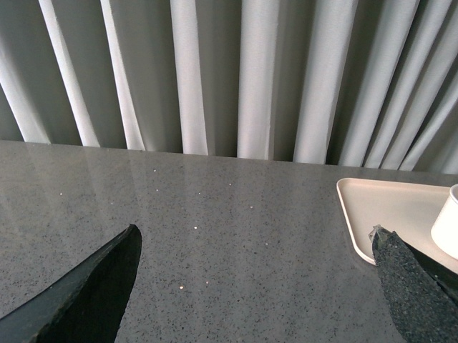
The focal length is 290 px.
Aligning the TCP with the mug near [447, 221] requires a shift to the right.
Looking down the gripper's axis, the fingertips are behind the mug near [447, 221] by 23.1 cm.
